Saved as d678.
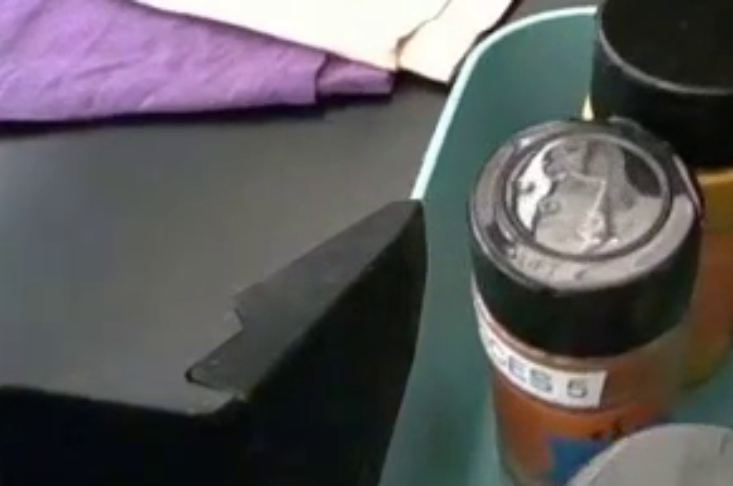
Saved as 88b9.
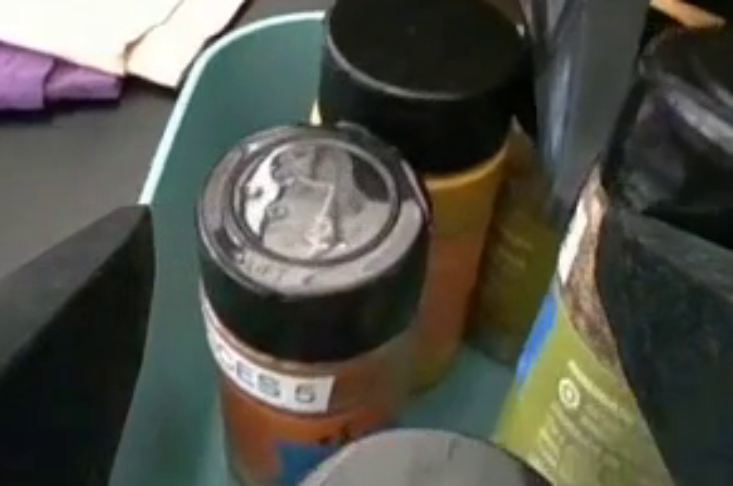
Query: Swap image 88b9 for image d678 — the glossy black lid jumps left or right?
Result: right
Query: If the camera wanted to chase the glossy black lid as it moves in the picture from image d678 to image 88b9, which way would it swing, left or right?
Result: left
